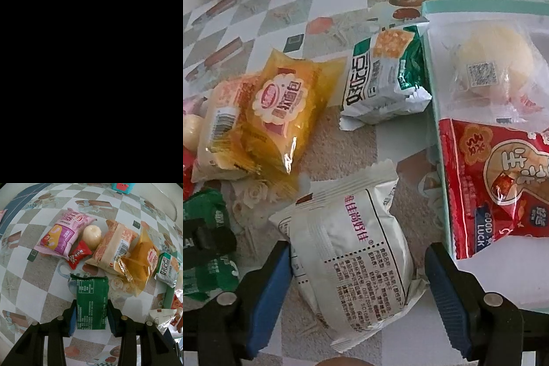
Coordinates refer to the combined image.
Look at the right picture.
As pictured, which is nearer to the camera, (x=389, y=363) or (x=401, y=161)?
(x=389, y=363)

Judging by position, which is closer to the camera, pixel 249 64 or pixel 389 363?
pixel 389 363

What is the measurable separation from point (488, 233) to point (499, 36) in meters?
0.125

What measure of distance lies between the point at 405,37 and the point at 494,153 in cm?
9.6

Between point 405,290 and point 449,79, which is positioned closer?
point 405,290

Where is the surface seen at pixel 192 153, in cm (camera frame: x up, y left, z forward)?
(2.5, 15.2, 20.1)

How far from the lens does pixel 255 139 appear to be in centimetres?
16.1

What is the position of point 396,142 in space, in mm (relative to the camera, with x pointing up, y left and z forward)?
(28, -21, 182)

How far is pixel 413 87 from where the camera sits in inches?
5.86

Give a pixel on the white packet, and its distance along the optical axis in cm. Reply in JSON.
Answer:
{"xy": [353, 251], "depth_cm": 10.1}

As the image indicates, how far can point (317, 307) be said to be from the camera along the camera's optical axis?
10.1 cm

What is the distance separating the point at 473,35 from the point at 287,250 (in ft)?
0.558

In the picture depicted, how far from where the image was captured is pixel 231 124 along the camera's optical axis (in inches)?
7.08

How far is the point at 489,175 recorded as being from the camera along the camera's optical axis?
0.401 feet

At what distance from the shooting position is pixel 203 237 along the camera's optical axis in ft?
0.337

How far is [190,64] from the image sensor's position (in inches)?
11.35

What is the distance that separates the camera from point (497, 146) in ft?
0.394

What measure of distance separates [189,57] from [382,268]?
389mm
